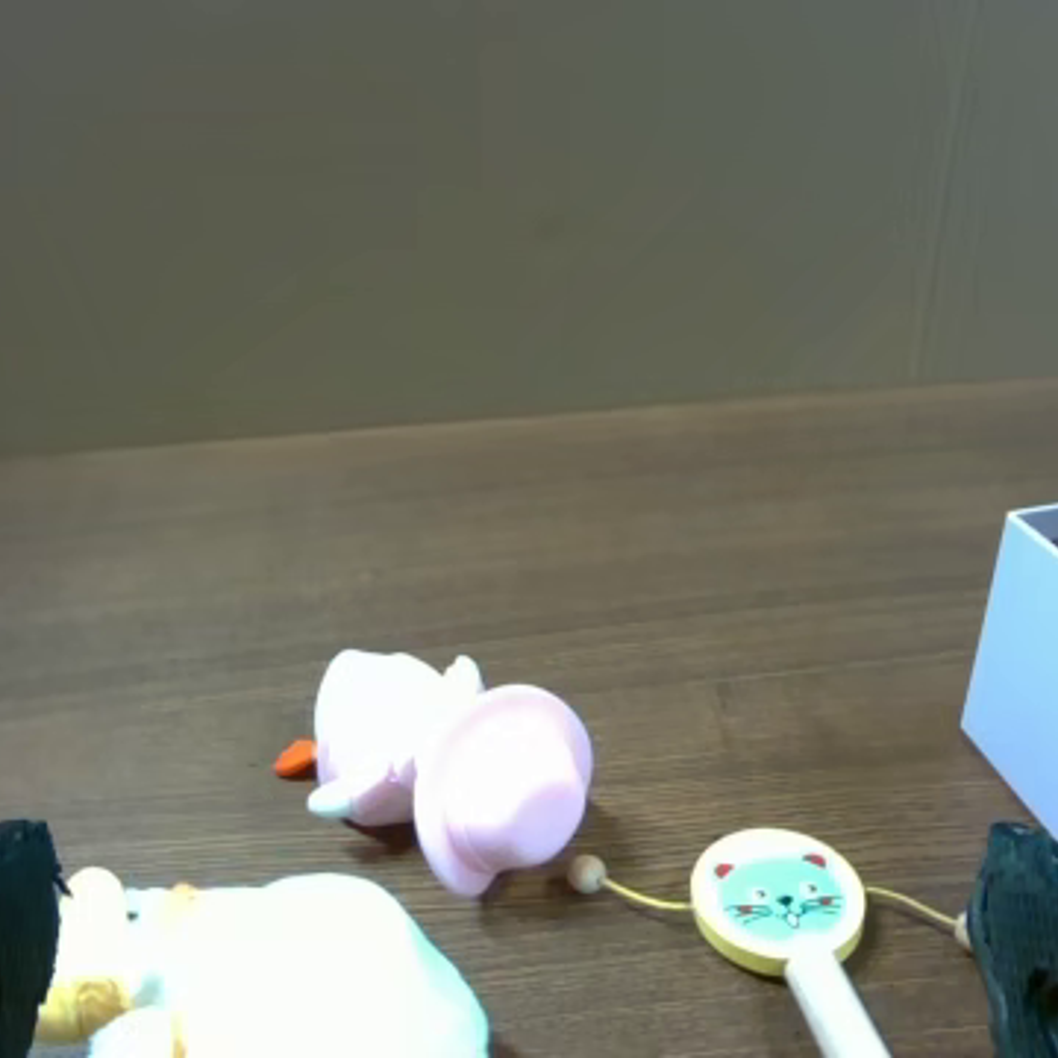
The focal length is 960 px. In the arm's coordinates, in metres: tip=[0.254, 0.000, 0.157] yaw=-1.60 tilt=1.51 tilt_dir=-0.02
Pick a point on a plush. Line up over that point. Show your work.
Plush: at (286, 968)
Spot straight below the gripper: below the image
Offset right in the image ≈ -0.058 m
Offset up in the image ≈ 0.068 m
Image right, in the arm's axes = (cos(yaw), sin(yaw)) = (cos(-1.60), sin(-1.60)) = (-0.029, -1.000)
Image up, in the arm's axes = (-sin(yaw), cos(yaw)) = (1.000, -0.029)
Move = offset right × image right + offset up × image up = -0.058 × (-0.029, -1.000) + 0.068 × (1.000, -0.029) = (0.070, 0.056) m
Goal = tip + move = (0.254, 0.000) + (0.070, 0.056) = (0.324, 0.056) m
Distance to move = √(0.070² + 0.056²) = 0.090 m
Lined up to begin with (within 0.02 m)? 0.090 ≥ 0.02, so no
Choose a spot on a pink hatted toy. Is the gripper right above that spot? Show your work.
Pink hatted toy: at (448, 753)
Spot straight below the gripper: below the image
Offset right in the image ≈ -0.029 m
Offset up in the image ≈ 0.144 m
Image right, in the arm's axes = (cos(yaw), sin(yaw)) = (cos(-1.60), sin(-1.60)) = (-0.029, -1.000)
Image up, in the arm's axes = (-sin(yaw), cos(yaw)) = (1.000, -0.029)
Move = offset right × image right + offset up × image up = -0.029 × (-0.029, -1.000) + 0.144 × (1.000, -0.029) = (0.145, 0.025) m
Goal = tip + move = (0.254, 0.000) + (0.145, 0.025) = (0.399, 0.025) m
Distance to move = √(0.145² + 0.025²) = 0.147 m
Lined up (within 0.02 m)? 0.147 ≥ 0.02, so no
